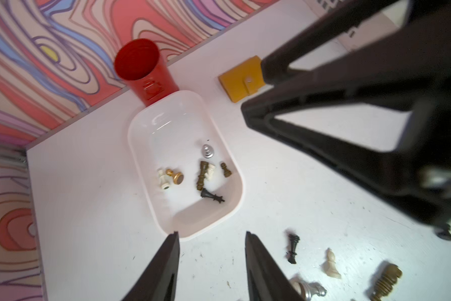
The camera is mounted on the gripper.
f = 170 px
Seen from the hand camera, aiming at the yellow wallet at x=240, y=81 calls for a shift up.
Compared with the fingertips, the yellow wallet at x=240, y=81 sits off to the side by 7 centimetres right.
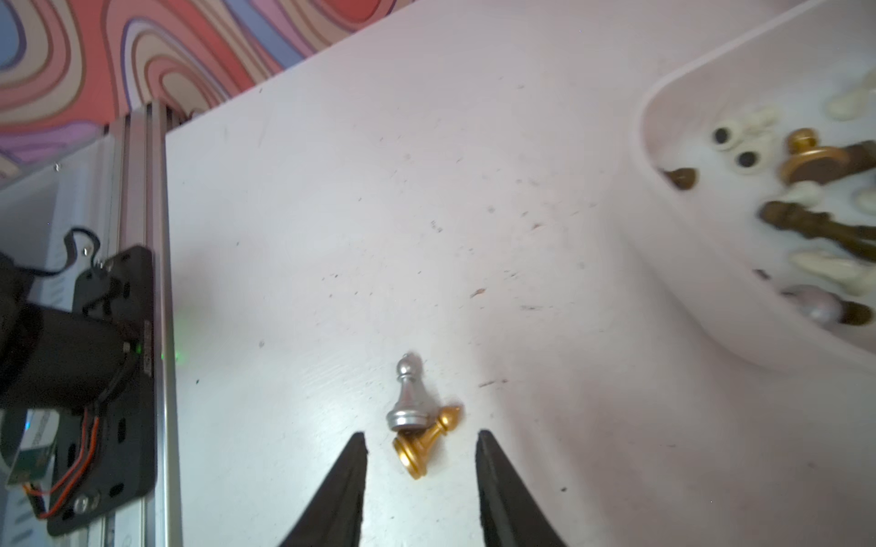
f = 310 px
Compared with the fingertips, the silver pawn at x=409, y=397 sits off to the side by 1 centimetre left.
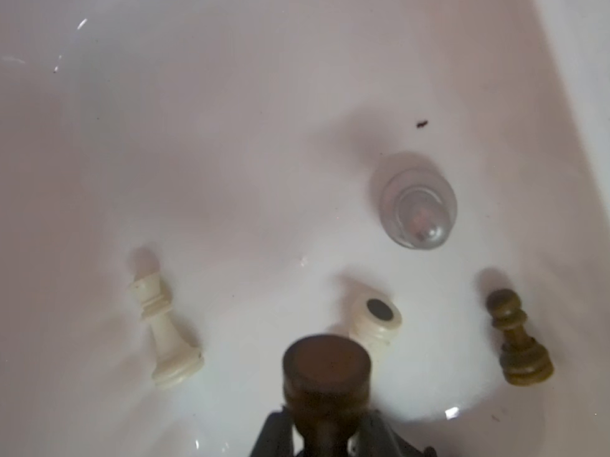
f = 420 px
Compared with the fingertips, the olive pawn sits off to the side by 7 centimetres right.
